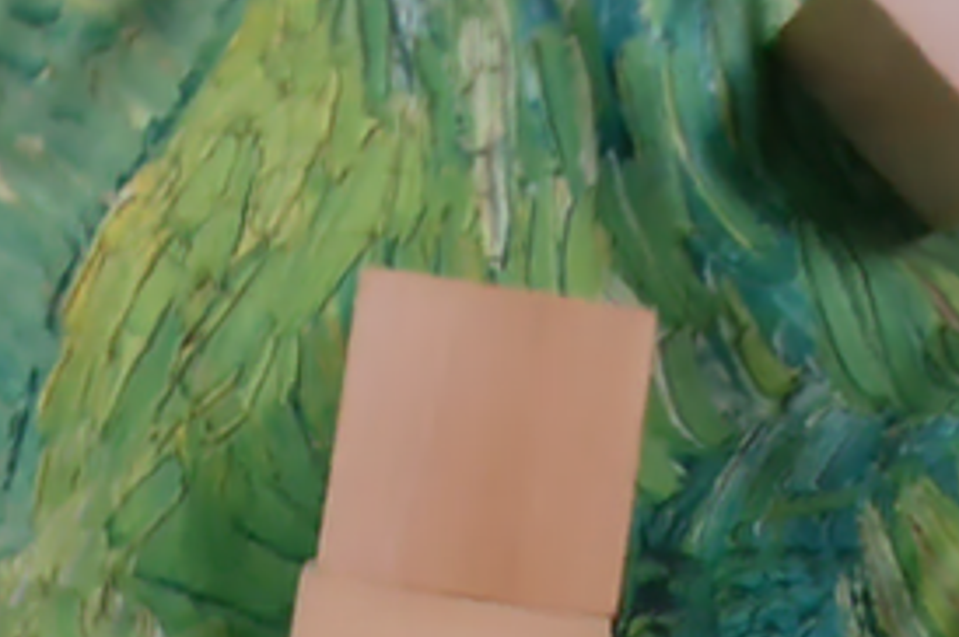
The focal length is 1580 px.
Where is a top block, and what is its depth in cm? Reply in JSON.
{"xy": [498, 372], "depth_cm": 30.1}
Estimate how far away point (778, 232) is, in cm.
34.5
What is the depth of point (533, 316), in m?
0.30
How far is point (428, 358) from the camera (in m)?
0.30
